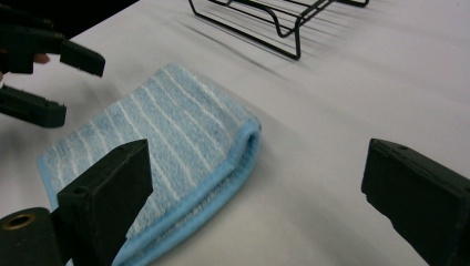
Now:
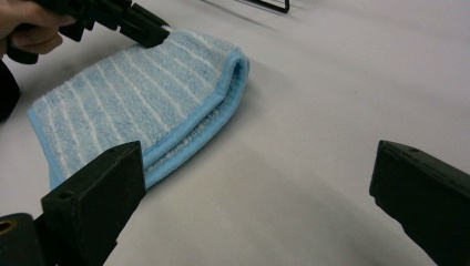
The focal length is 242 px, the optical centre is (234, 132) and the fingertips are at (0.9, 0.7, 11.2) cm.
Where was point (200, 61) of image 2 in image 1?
[211, 119]
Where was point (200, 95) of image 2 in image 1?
[210, 161]
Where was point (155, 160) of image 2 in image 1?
[163, 230]
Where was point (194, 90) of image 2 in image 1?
[205, 152]
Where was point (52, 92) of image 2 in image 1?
[62, 140]
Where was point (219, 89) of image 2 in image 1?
[231, 158]
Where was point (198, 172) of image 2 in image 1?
[208, 242]
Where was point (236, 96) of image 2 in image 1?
[248, 165]
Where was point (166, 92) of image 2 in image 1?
[176, 152]
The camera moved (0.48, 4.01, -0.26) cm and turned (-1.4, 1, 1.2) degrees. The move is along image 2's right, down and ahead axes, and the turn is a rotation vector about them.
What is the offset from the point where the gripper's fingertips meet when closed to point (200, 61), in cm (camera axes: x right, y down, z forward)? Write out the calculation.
In image 1: (211, 119)
Lens distortion: small
Corrected for the turn = (211, 119) rotated by (1.4, -1, -1.2) degrees = (206, 114)
Parallax in y = 114 - 61 = 53 px
Pixels from centre = 114 - 132 = -18 px
Depth = (focal length · move down - pixels from centre · move ahead) / parallax = (242 · 4.01 - (-18) · (-0.26)) / 53 = (970.42 - 4.68) / 53 = 965.74 / 53 = 18.2 cm
Right of the camera = (x - centre x) · depth / focal length = (200 - 234) · 18.2 / 242 = -2.6 cm
Down from the camera = (y - centre y) · depth / focal length = (61 - 132) · 18.2 / 242 = -5.3 cm
From the fingertips = (right, down, depth) - fingertips = (-2.6, -5.3, 18.2) - (0.9, 0.7, 11.2) = (-3.5, -6.0, 7.0) cm
If I closed now, would that point be between the fingertips? no
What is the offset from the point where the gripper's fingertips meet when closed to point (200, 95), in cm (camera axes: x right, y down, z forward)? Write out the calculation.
In image 1: (210, 161)
Lens distortion: small
Corrected for the turn = (210, 161) rotated by (1.4, -1, -1.2) degrees = (206, 156)
Parallax in y = 156 - 95 = 61 px
Pixels from centre = 156 - 132 = 24 px
Depth = (focal length · move down - pixels from centre · move ahead) / parallax = (242 · 4.01 - 24 · (-0.26)) / 61 = (970.42 - (-6.24)) / 61 = 976.66 / 61 = 16.0 cm
Right of the camera = (x - centre x) · depth / focal length = (200 - 234) · 16.0 / 242 = -2.2 cm
Down from the camera = (y - centre y) · depth / focal length = (95 - 132) · 16.0 / 242 = -2.4 cm
From the fingertips = (right, down, depth) - fingertips = (-2.2, -2.4, 16.0) - (0.9, 0.7, 11.2) = (-3.1, -3.1, 4.8) cm
If I closed now, would that point be between the fingertips? no
